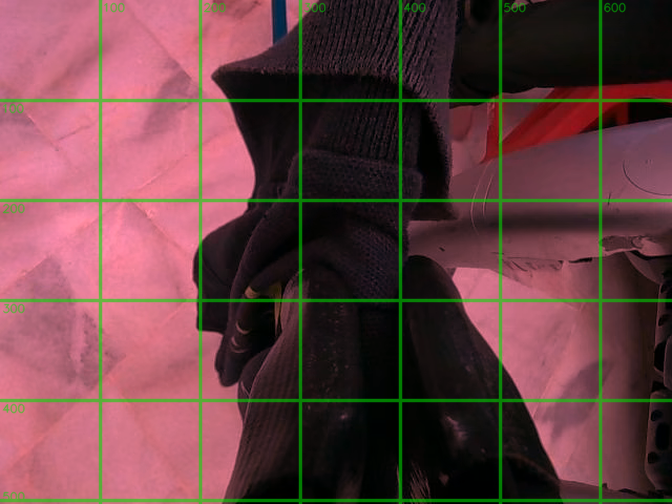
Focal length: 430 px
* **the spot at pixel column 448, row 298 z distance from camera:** 3 inches
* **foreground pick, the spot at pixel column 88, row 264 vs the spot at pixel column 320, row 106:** the spot at pixel column 320, row 106
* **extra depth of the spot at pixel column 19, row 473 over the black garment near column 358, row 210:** 24 inches
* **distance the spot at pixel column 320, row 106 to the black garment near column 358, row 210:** 1 inch
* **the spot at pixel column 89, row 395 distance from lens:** 29 inches
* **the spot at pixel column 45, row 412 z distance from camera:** 28 inches
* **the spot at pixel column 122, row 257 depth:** 32 inches
